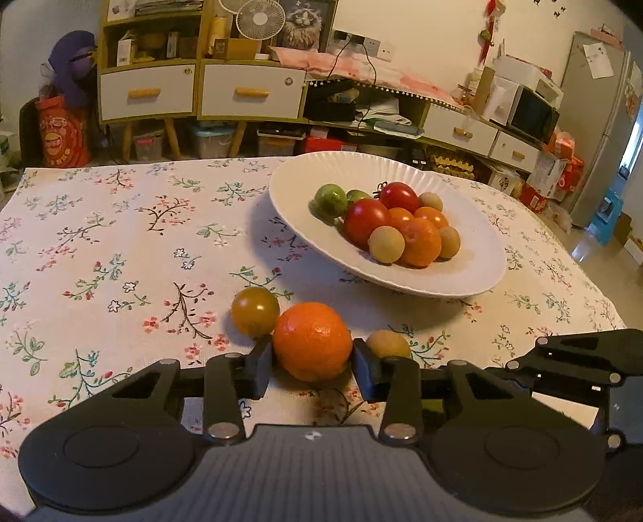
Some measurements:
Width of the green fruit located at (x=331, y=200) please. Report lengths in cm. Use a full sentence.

Edge to edge, the green fruit located at (x=331, y=200) spans 2.5 cm.

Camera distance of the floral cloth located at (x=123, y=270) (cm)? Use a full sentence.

The range from the camera to the floral cloth located at (x=123, y=270) is 18.3 cm.

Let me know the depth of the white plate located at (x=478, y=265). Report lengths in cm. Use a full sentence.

From the lens, the white plate located at (x=478, y=265) is about 21.5 cm away.

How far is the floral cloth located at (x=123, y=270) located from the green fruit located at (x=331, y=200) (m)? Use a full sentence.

The distance separating the floral cloth located at (x=123, y=270) and the green fruit located at (x=331, y=200) is roughly 0.164 m.

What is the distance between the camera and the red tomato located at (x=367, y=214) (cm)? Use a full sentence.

Seen from the camera, the red tomato located at (x=367, y=214) lies at a depth of 22.2 cm.

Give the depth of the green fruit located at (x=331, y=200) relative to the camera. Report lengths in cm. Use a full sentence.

The camera is separated from the green fruit located at (x=331, y=200) by 22.5 cm.

